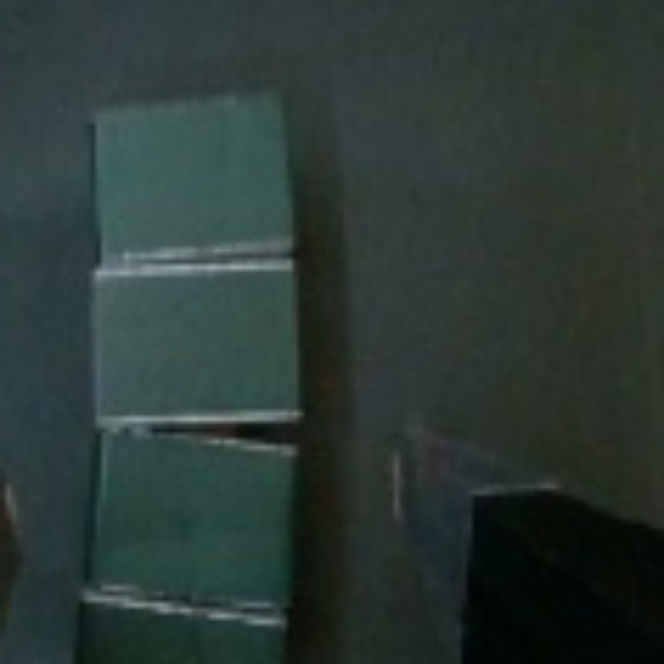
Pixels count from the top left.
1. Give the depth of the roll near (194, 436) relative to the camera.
Roughly 159 millimeters from the viewpoint.
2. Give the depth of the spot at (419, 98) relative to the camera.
Roughly 208 millimeters from the viewpoint.
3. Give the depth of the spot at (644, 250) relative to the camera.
Roughly 213 millimeters from the viewpoint.
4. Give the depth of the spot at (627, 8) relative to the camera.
Roughly 217 millimeters from the viewpoint.
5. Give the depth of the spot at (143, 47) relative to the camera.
Roughly 199 millimeters from the viewpoint.
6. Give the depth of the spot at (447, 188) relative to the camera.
Roughly 207 millimeters from the viewpoint.
